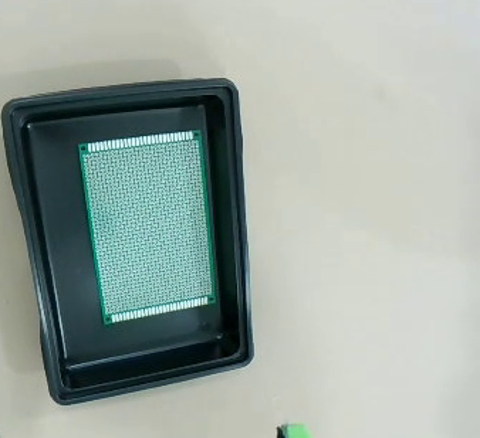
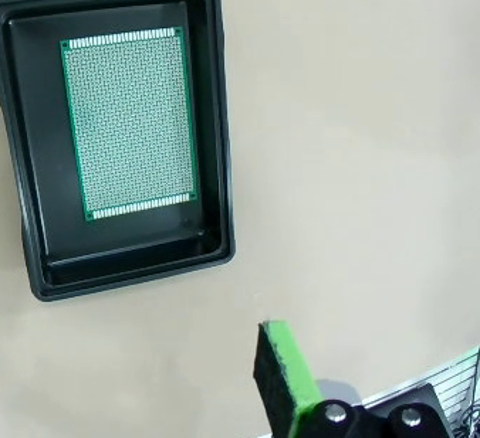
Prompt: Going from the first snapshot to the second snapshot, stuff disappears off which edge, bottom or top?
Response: Top

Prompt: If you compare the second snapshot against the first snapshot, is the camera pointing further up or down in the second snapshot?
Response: Down

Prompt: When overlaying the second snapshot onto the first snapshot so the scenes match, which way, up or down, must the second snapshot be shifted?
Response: Down

